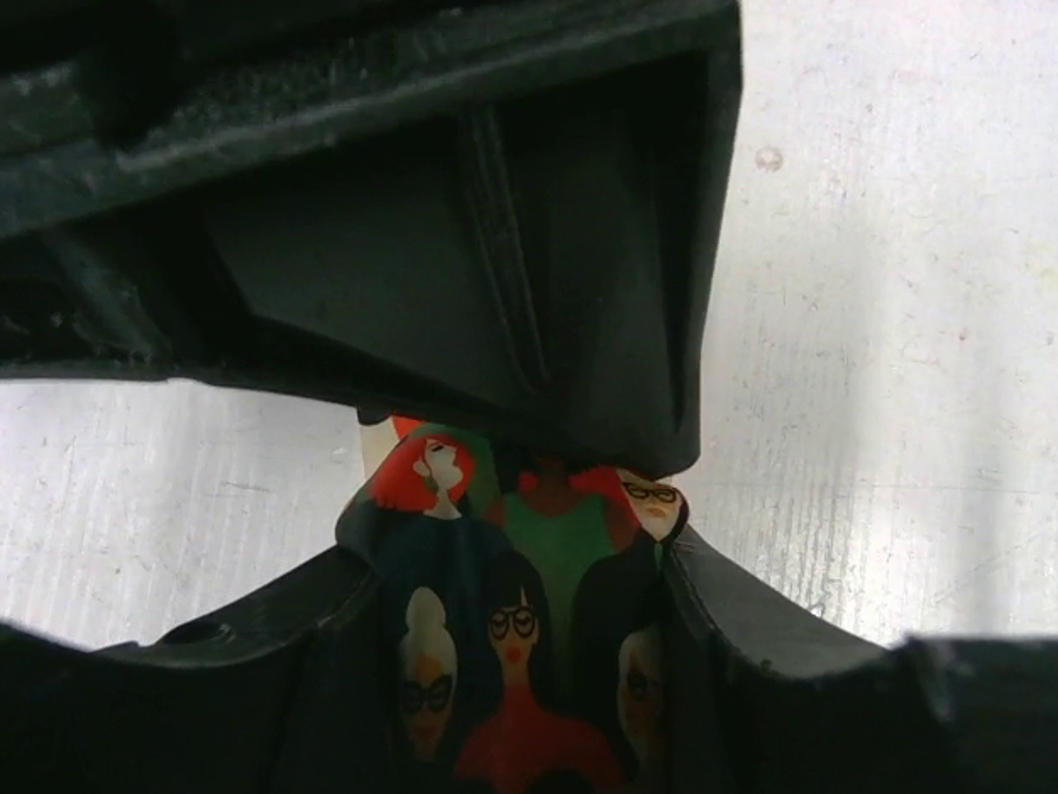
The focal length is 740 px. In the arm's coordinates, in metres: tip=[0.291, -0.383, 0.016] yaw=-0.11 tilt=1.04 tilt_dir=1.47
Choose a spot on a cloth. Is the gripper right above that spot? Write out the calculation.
Cloth: at (510, 540)
Going straight down, the gripper lands at: (543, 498)
Offset right in the image ≈ -0.001 m
Offset up in the image ≈ -0.008 m
Image right, in the arm's axes = (cos(yaw), sin(yaw)) = (cos(-0.11), sin(-0.11)) = (0.994, -0.110)
Image up, in the arm's axes = (-sin(yaw), cos(yaw)) = (0.110, 0.994)
Move = offset right × image right + offset up × image up = -0.001 × (0.994, -0.110) + (-0.008) × (0.110, 0.994) = (-0.002, -0.008) m
Target = tip + move = (0.291, -0.383) + (-0.002, -0.008) = (0.289, -0.391) m
Distance to move = √((-0.002)² + (-0.008)²) = 0.008 m
Lined up (within 0.02 m)? 0.008 < 0.02, so yes
